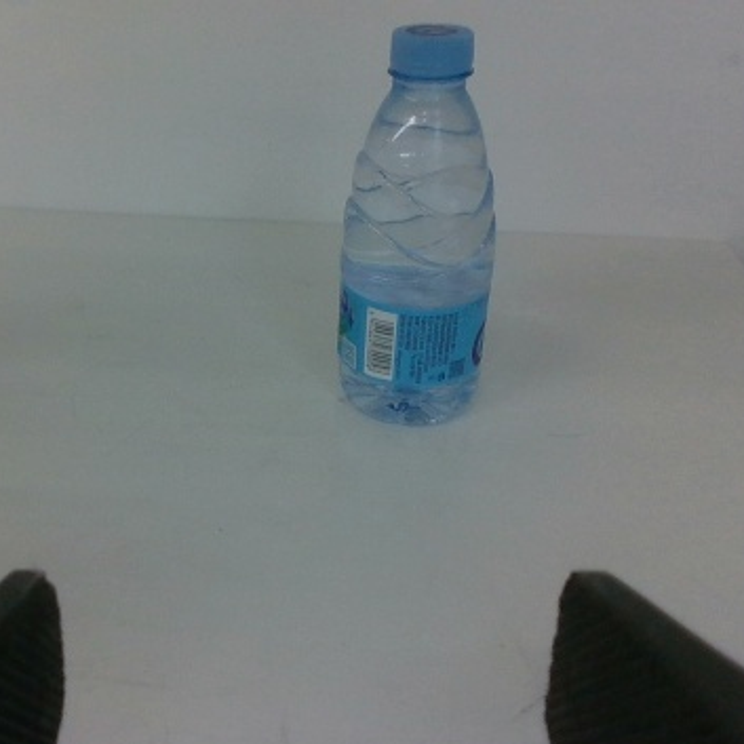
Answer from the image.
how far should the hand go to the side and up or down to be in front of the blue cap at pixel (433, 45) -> Approximately 55 mm right and 64 mm up.
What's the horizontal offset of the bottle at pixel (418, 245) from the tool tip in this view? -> It's 55 mm right.
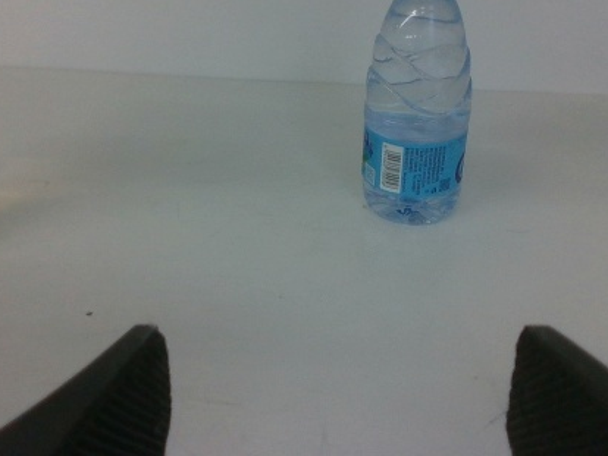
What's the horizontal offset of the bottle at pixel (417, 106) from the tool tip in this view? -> It's 55 mm right.
